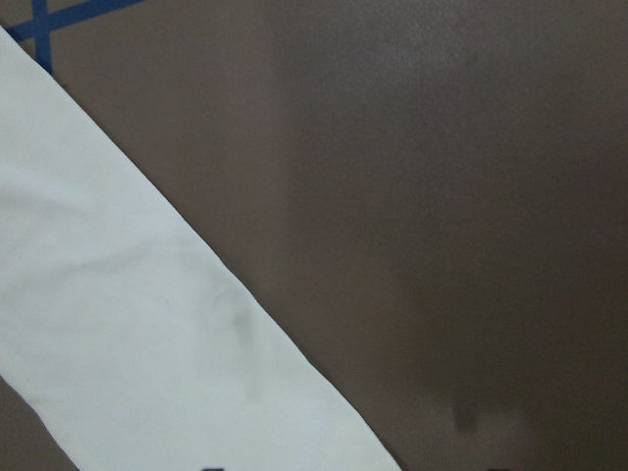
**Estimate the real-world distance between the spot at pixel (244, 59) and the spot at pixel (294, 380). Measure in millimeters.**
150mm

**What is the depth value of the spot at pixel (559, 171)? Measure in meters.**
0.181m

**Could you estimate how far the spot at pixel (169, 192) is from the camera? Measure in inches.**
8.7in

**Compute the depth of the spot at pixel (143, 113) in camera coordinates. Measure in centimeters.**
22.7cm

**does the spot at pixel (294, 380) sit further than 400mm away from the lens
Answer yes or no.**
no

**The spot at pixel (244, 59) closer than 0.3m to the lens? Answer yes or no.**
yes

